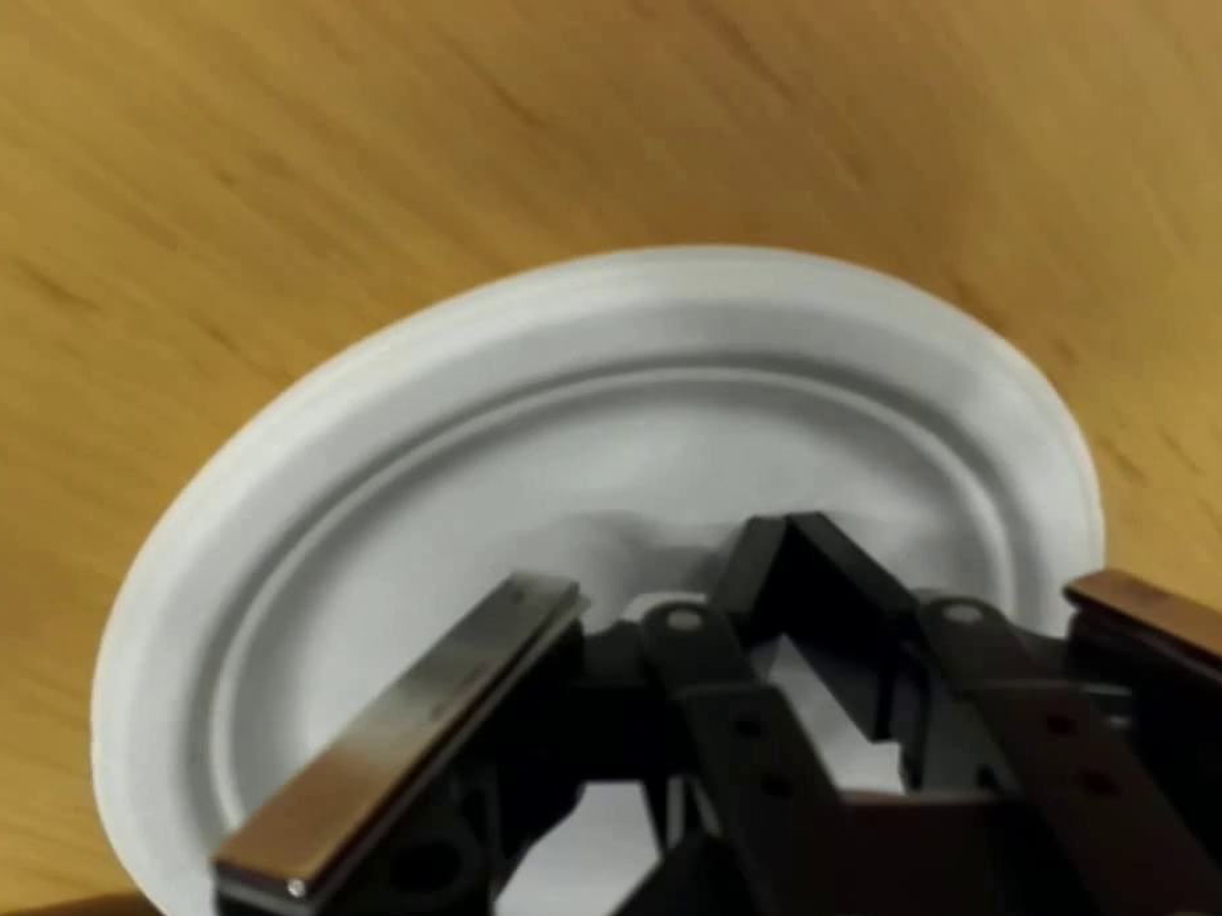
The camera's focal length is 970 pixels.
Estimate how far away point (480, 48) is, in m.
0.119
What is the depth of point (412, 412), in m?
0.132
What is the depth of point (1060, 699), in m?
0.106
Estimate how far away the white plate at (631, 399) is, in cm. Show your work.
Actual size ≈ 15.2 cm
Opposite edges: (92, 715), (1025, 360)
Size in pixels = √((1025 - 92)² + (715 - 360)²) = 998 px
Distance = focal length × actual size / size in pixels = 970 × 15.2 / 998 = 14.8 cm
